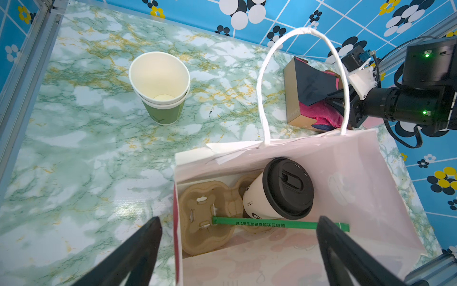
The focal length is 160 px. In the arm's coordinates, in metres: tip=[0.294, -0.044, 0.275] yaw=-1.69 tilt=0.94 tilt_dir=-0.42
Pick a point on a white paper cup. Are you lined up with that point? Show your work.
White paper cup: at (278, 196)
Where the gripper would land if lowered vertically: (189, 215)
Gap right in the picture ≈ 0.106 m
Gap up in the picture ≈ 0.025 m
Picture right, in the arm's axes = (cos(yaw), sin(yaw)) = (cos(-1.69), sin(-1.69)) = (-0.119, -0.993)
Picture up, in the arm's axes = (-sin(yaw), cos(yaw)) = (0.993, -0.119)
Move = gap right * picture right + gap up * picture up = 0.106 * (-0.119, -0.993) + 0.025 * (0.993, -0.119) = (0.012, -0.108) m
Goal = tip + move = (0.294, -0.044) + (0.012, -0.108) = (0.306, -0.152) m
Length of the move = sqrt(0.012^2 + (-0.108)^2) = 0.109 m
Lined up (within 0.02 m)? 0.109 >= 0.02, so no
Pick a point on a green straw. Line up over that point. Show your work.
Green straw: at (224, 221)
Where the gripper would land if lowered vertically: (189, 215)
Gap right in the picture ≈ 0.058 m
Gap up in the picture ≈ -0.009 m
Picture right, in the arm's axes = (cos(yaw), sin(yaw)) = (cos(-1.69), sin(-1.69)) = (-0.119, -0.993)
Picture up, in the arm's axes = (-sin(yaw), cos(yaw)) = (0.993, -0.119)
Move = gap right * picture right + gap up * picture up = 0.058 * (-0.119, -0.993) + (-0.009) * (0.993, -0.119) = (-0.016, -0.057) m
Goal = tip + move = (0.294, -0.044) + (-0.016, -0.057) = (0.278, -0.101) m
Length of the move = sqrt((-0.016)^2 + (-0.057)^2) = 0.059 m
Lined up to begin with (within 0.02 m)? 0.059 >= 0.02, so no
